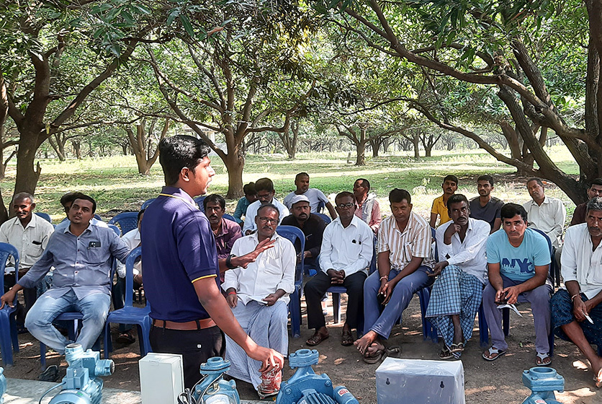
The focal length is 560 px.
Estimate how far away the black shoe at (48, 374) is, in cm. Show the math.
Opposite edges: (38, 376), (58, 376)
True span across the view ≈ 15.6 cm
Span in pixels = 58 − 38 = 20 px
Depth = focal length × true span / span in pixels = 560 × 15.6 / 20 = 436.8 cm
